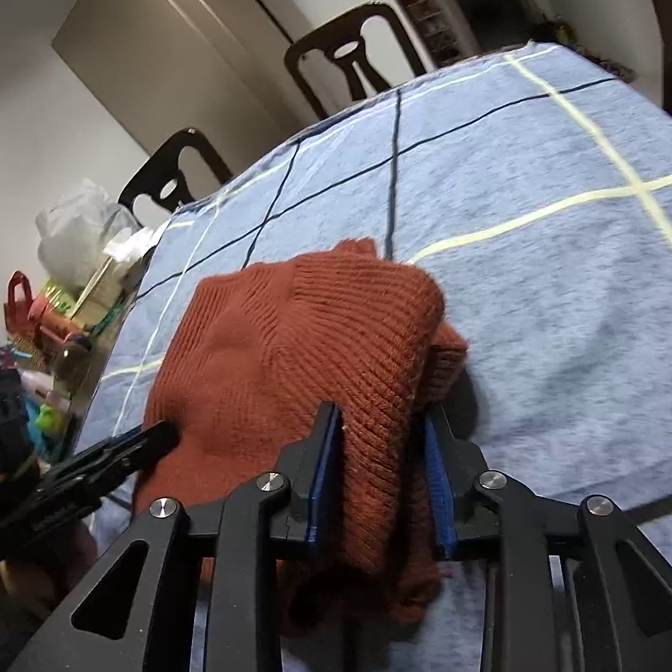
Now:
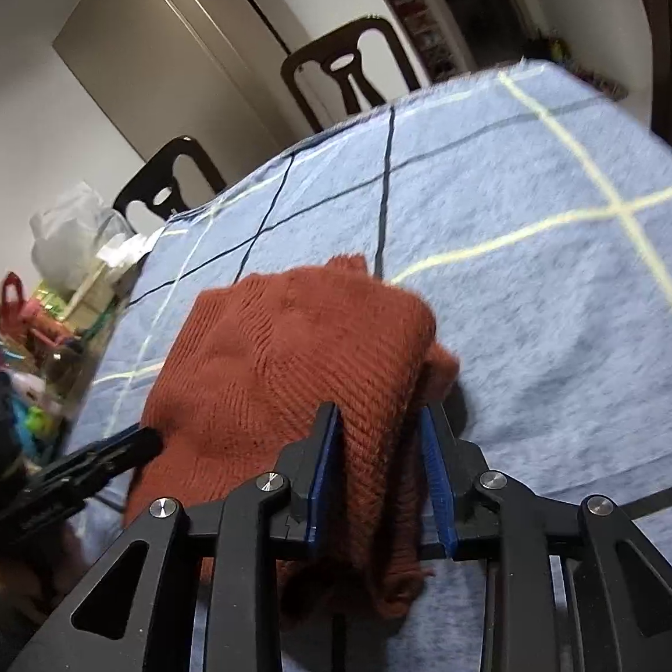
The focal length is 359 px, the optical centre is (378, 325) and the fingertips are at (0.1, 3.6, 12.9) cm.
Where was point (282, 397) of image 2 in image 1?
[292, 392]
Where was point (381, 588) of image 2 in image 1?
[396, 591]
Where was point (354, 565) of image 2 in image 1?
[365, 567]
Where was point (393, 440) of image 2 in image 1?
[402, 435]
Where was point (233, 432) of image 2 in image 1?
[239, 429]
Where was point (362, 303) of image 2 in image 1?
[369, 289]
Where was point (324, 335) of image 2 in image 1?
[330, 325]
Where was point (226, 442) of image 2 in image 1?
[232, 439]
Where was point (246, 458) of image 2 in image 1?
[252, 456]
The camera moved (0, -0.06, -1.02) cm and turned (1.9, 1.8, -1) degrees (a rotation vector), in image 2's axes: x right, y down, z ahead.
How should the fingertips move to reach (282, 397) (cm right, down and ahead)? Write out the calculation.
In image 1: (292, 392)
Lens distortion: small
Corrected for the turn = (292, 392) rotated by (-1.9, -1.8, 1) degrees = (278, 403)
Parallax in y = 403 - 397 = 6 px, too small to triangulate
Depth by eye ~ 14.4 cm
Right of the camera ~ -4.0 cm
Down from the camera ~ 3.0 cm
From the fingertips = (right, down, depth) - fingertips = (-4.0, 3.0, 14.4) - (0.1, 3.6, 12.9) = (-4.1, -0.6, 1.5) cm
Is that point where the fingertips would close? no
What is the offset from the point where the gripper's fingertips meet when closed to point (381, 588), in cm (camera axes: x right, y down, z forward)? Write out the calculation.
In image 1: (396, 591)
Lens distortion: too large to triangulate
Depth by eye ~ 11.2 cm
Right of the camera ~ 0.1 cm
Down from the camera ~ 10.2 cm
From the fingertips = (right, down, depth) - fingertips = (0.1, 10.2, 11.2) - (0.1, 3.6, 12.9) = (0.0, 6.6, -1.7) cm
Is that point where the fingertips would close? no
